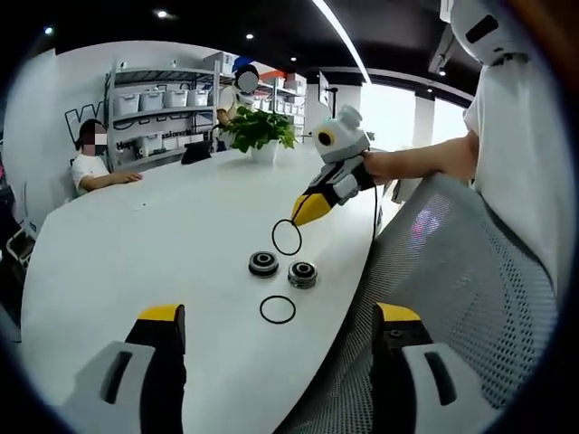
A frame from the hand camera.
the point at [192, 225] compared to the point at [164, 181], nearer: the point at [192, 225]
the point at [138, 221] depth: 39 cm
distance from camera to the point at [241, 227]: 39 cm
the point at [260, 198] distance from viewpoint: 54 cm
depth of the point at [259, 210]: 47 cm
